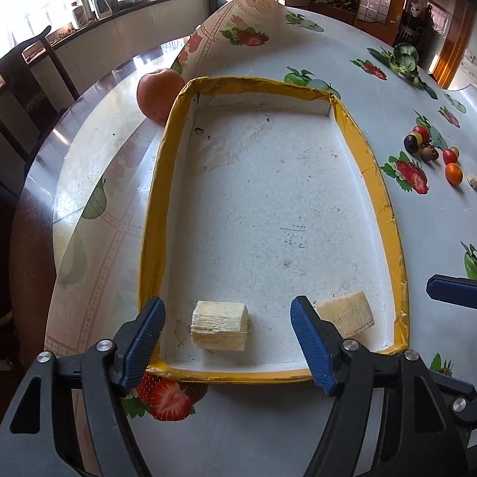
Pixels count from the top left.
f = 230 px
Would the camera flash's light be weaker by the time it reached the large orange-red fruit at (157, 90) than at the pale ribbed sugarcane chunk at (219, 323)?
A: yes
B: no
A
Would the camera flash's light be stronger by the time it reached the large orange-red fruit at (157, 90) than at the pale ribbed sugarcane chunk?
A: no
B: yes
A
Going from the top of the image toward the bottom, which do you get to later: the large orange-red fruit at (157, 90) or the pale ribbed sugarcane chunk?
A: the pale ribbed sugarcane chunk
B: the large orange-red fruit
A
